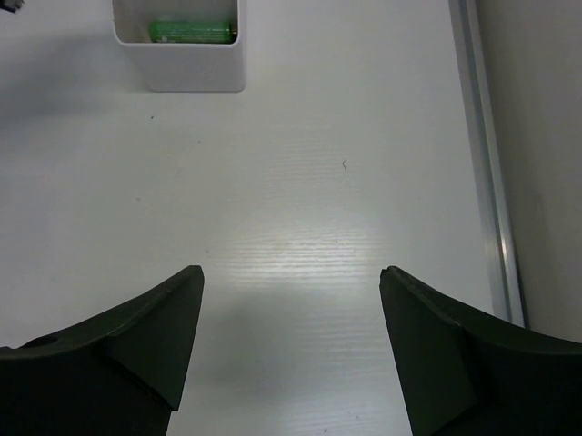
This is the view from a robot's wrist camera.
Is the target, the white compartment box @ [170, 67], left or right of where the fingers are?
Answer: left
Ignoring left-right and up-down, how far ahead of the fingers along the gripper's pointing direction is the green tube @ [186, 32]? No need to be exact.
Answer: 24 cm
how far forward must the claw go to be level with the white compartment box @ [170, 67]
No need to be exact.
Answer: 21 cm
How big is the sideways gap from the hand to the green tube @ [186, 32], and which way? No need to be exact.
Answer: 9 cm left
